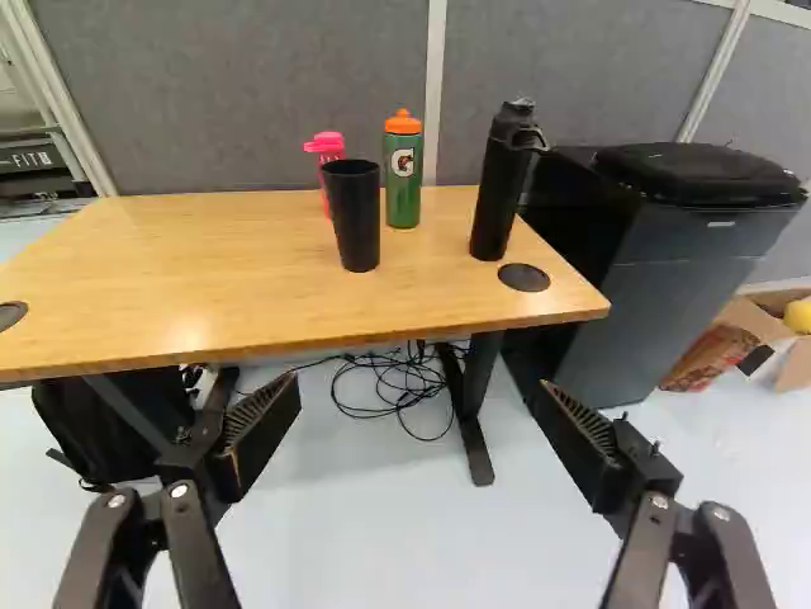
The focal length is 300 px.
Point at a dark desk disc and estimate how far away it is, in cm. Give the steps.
Pixel: (522, 277)
Edges: (499, 274), (550, 281)
Size in the image = √((550 - 499)² + (281 - 274)²) = 51 px
True size ≈ 9.2 cm
Distance from the camera = focal length · true size / size in the image = 300 · 9.2 / 51 = 54.1 cm
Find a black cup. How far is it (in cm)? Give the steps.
Pixel: (354, 216)
Edges: (350, 159), (350, 270)
Size in the image = 270 - 159 = 111 px
True size ≈ 18.0 cm
Distance from the camera = focal length · true size / size in the image = 300 · 18.0 / 111 = 48.6 cm
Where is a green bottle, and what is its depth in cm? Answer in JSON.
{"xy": [402, 192], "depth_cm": 62.7}
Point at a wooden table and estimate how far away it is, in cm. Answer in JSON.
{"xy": [191, 279], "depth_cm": 50.9}
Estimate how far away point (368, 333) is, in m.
0.430
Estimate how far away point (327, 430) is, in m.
1.018
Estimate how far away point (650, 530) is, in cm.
9.3
